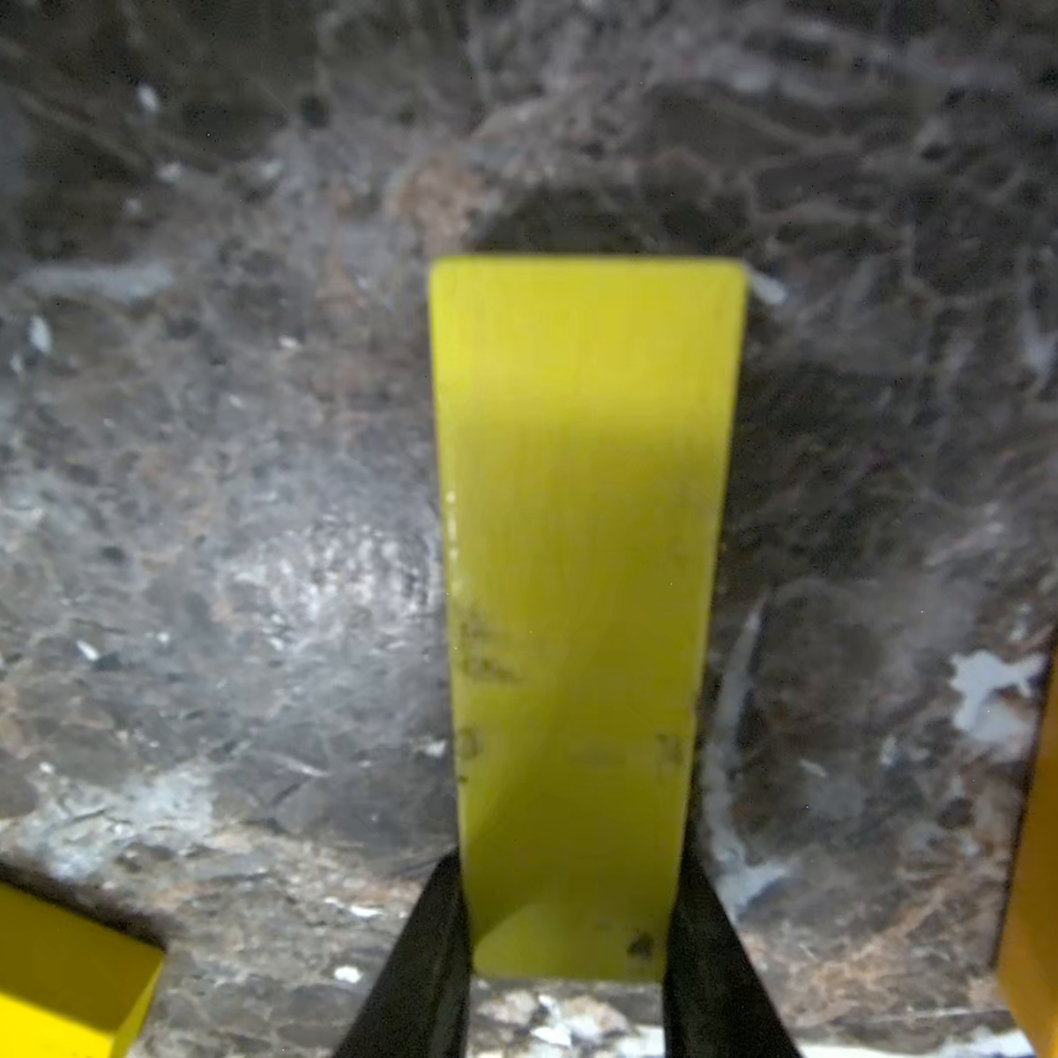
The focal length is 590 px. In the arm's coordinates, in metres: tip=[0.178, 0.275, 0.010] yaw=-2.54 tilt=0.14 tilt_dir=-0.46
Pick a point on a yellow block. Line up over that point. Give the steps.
Yellow block: at (584, 526)
Going straight down, the gripper lands at: (565, 875)
Offset right in the picture: about 0.002 m
Offset up in the picture: about 0.060 m
Picture right, in the arm's axes = (cos(yaw), sin(yaw)) = (cos(-2.54), sin(-2.54)) = (-0.824, -0.566)
Picture up, in the arm's axes = (-sin(yaw), cos(yaw)) = (0.566, -0.824)
Move = offset right * picture right + offset up * picture up = 0.002 * (-0.824, -0.566) + 0.060 * (0.566, -0.824) = (0.032, -0.051) m
New position = tip + move = (0.178, 0.275) + (0.032, -0.051) = (0.210, 0.224) m
Length of the move = sqrt(0.032^2 + (-0.051)^2) = 0.060 m
Lined up before the move (within 0.02 m)? 0.060 >= 0.02, so no
